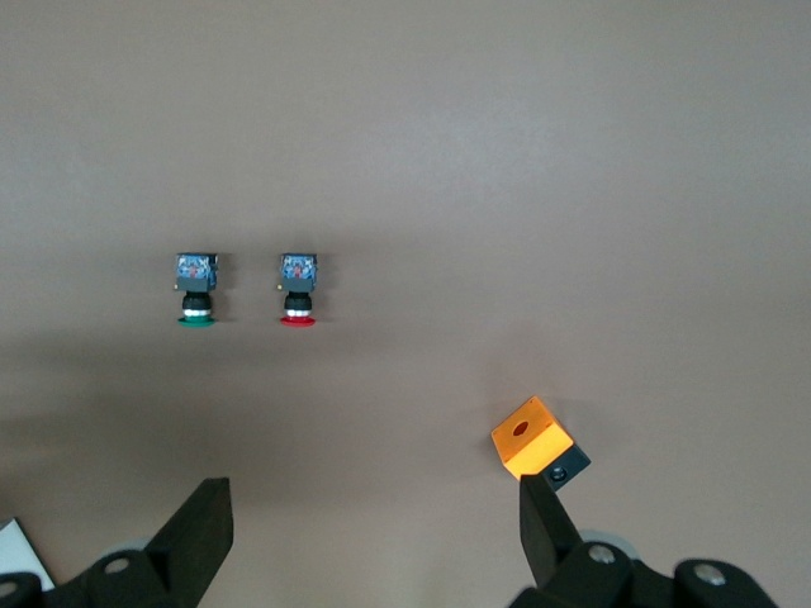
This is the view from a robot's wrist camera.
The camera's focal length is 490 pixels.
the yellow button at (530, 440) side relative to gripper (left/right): right
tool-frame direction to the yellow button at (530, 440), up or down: down
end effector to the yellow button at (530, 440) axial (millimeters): 345
